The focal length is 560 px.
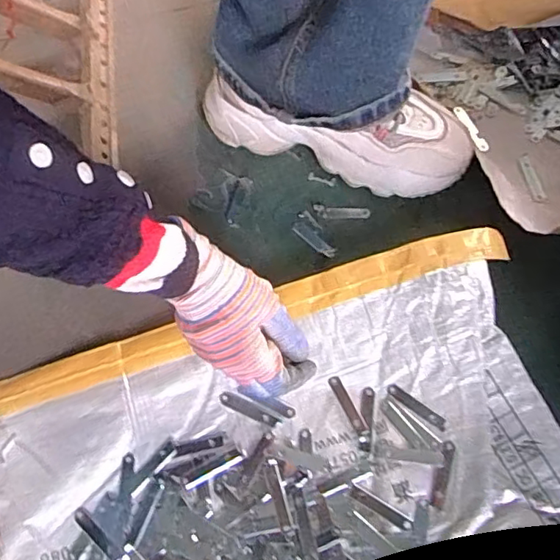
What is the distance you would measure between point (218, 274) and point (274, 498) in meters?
0.179

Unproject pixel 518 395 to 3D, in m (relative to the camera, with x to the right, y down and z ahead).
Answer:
(0.189, 0.091, 0.442)

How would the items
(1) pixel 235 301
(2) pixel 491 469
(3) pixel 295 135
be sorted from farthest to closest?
(3) pixel 295 135
(2) pixel 491 469
(1) pixel 235 301

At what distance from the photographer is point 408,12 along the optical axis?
37.8cm

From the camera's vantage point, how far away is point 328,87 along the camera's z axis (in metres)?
0.430

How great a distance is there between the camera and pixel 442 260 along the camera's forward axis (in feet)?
1.520

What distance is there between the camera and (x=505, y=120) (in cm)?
56.7

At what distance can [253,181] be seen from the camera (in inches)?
21.63

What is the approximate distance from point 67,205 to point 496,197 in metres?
0.371

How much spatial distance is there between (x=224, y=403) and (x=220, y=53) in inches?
11.76

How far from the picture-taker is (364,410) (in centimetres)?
45.2

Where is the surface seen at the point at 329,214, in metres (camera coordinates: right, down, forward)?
(0.047, -0.062, 0.528)

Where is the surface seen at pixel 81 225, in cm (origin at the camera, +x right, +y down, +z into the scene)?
(-10.5, -2.9, 29.5)

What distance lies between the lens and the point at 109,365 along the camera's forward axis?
0.468 m

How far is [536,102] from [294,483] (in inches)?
17.54

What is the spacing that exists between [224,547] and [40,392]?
0.196 meters

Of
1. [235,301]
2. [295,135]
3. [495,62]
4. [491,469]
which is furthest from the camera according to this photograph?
[495,62]

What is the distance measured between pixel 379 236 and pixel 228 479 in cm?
24.9

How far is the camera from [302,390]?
1.508ft

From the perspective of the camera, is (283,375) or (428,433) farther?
(428,433)

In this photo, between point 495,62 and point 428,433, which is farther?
point 495,62

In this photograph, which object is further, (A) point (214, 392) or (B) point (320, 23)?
(A) point (214, 392)

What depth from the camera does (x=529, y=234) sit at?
484 mm
